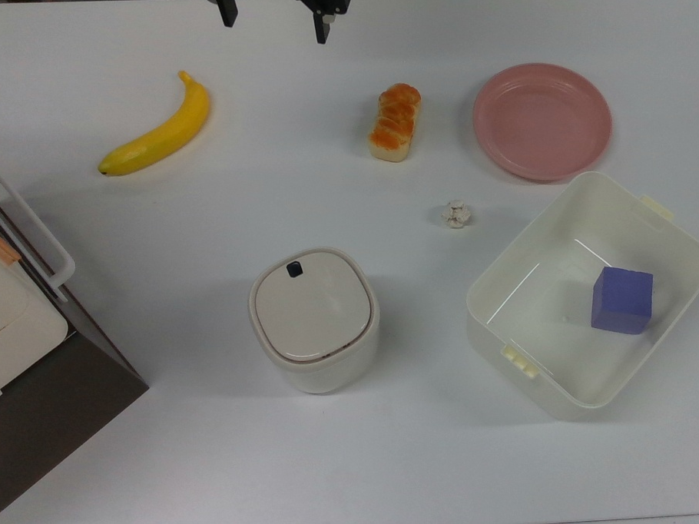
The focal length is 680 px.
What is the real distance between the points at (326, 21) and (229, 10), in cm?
9.9
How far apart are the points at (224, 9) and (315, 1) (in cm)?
9.6
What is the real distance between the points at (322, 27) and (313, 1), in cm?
3.4
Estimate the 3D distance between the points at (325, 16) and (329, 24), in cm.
1.0
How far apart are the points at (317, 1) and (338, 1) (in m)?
0.02
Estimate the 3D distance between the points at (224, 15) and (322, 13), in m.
0.10
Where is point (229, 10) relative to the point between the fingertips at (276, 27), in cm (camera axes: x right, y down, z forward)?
-4.3, -1.2, -1.2
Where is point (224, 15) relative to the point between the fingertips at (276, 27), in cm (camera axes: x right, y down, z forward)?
-4.7, -0.6, -1.5
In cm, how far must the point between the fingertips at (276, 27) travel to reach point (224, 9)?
5.1
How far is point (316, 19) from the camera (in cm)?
62.8
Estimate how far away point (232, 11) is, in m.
0.66
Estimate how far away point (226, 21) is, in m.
0.66
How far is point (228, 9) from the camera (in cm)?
65.0
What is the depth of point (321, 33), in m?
0.64
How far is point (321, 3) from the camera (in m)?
0.61
